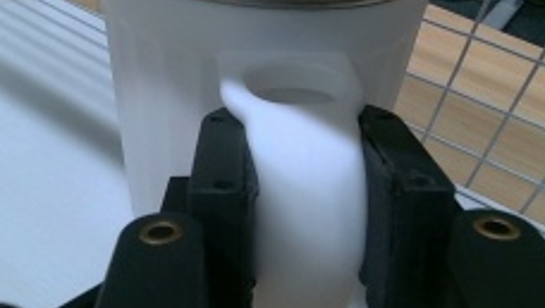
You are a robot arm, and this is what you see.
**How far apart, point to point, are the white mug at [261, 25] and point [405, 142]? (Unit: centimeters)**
2.9 cm

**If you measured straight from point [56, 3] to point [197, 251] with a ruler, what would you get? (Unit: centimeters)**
28.6 cm

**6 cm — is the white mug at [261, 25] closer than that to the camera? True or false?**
false

